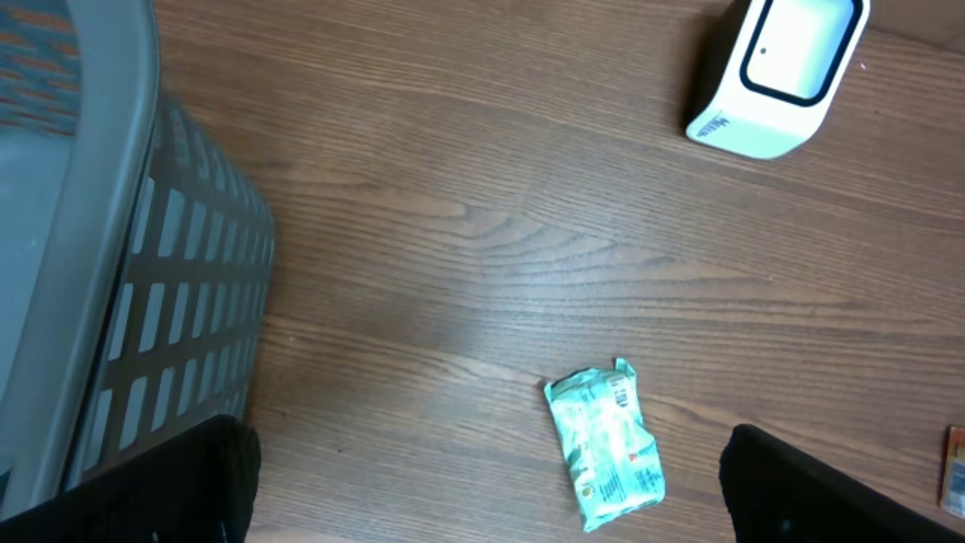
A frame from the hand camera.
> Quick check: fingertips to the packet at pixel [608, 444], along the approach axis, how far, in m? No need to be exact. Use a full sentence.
The approach depth from the fingertips to the packet at pixel [608, 444] is about 0.22 m.
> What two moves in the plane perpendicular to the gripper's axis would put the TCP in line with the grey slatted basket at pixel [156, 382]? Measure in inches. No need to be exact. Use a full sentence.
The sideways and vertical offset from the gripper's axis to the grey slatted basket at pixel [156, 382] is 5 in to the left and 2 in down.
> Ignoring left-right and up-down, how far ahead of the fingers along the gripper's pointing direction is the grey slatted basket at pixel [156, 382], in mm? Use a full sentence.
The approach depth from the fingertips to the grey slatted basket at pixel [156, 382] is about 85 mm.
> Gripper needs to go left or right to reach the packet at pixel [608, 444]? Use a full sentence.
To line up with the packet at pixel [608, 444], the gripper must shift right.
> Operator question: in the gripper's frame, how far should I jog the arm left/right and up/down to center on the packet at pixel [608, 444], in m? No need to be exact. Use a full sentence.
The in-plane displacement from the gripper axis to the packet at pixel [608, 444] amounts to 0.10 m to the right and 0.22 m down.
